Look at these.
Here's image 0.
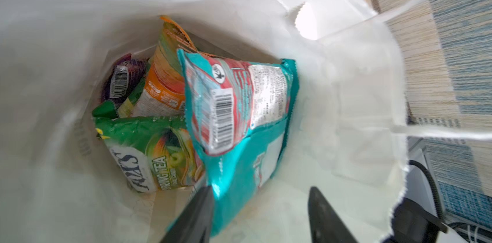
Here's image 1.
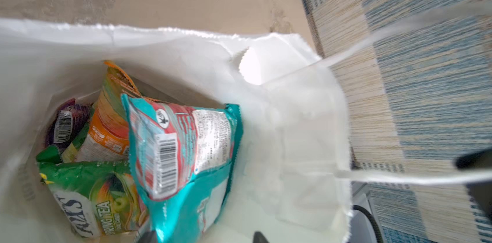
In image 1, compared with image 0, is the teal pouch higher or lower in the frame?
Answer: lower
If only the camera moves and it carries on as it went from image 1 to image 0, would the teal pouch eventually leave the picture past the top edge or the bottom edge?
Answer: the top edge
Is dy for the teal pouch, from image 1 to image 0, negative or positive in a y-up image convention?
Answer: positive
